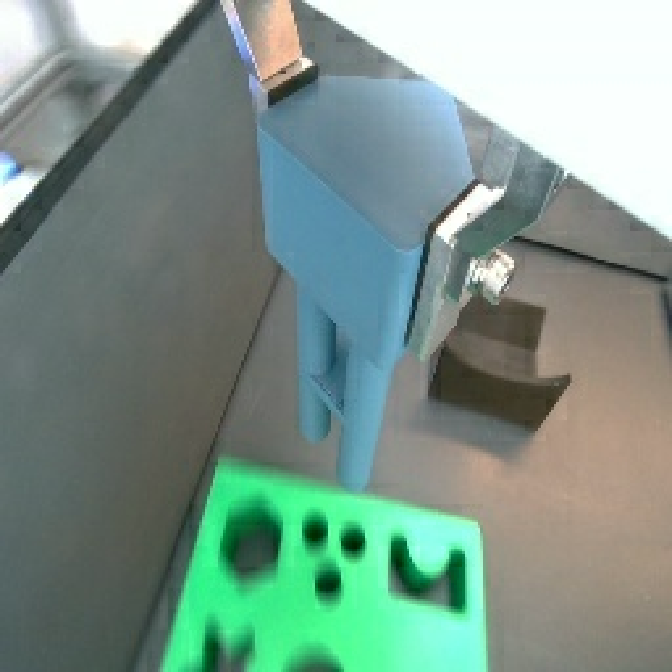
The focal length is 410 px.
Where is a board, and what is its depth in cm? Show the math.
Pixel: (434, 631)
Edges: (190, 565), (481, 565)
Size in the image = 481 - 190 = 291 px
Real size: about 23.3 cm
Distance from the camera = focal length * real size / size in the image = 410 * 23.3 / 291 = 32.8 cm
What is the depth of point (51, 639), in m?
0.293
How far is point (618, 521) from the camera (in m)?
0.400
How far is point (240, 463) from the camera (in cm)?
41.7
